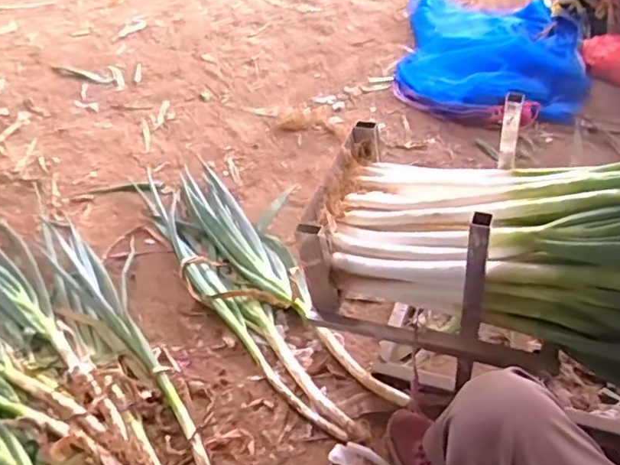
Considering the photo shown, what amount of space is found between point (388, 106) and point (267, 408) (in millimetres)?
867

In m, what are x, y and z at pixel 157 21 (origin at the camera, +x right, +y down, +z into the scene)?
(-0.534, -0.749, 2.091)

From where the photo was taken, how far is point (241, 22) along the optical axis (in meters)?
1.96

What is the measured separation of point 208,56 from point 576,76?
1125mm

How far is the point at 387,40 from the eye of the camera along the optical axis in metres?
1.72

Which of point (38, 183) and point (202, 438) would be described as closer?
point (202, 438)

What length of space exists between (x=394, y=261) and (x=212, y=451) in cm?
45.3

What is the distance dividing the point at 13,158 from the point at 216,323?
893 millimetres

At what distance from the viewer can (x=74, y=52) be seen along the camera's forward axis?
2.02m

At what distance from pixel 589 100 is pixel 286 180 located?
740 millimetres

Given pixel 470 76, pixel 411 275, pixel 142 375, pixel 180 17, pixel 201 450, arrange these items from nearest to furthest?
1. pixel 411 275
2. pixel 201 450
3. pixel 142 375
4. pixel 470 76
5. pixel 180 17

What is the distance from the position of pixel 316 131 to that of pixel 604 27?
0.78 metres

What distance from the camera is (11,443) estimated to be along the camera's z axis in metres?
0.99

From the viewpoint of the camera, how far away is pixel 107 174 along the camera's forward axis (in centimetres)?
151.1

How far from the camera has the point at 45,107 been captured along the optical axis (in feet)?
5.95

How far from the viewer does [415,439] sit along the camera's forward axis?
0.84 m

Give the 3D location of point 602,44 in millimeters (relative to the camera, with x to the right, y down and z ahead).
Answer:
(719, -462, 1319)

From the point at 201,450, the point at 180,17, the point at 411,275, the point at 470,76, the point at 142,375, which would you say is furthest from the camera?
the point at 180,17

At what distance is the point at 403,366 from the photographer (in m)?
0.97

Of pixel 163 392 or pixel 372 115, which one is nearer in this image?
pixel 163 392

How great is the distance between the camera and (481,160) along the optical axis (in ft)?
4.18

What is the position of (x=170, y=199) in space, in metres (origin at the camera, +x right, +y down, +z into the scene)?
(-0.337, -0.080, 1.418)

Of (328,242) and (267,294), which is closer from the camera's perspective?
(328,242)
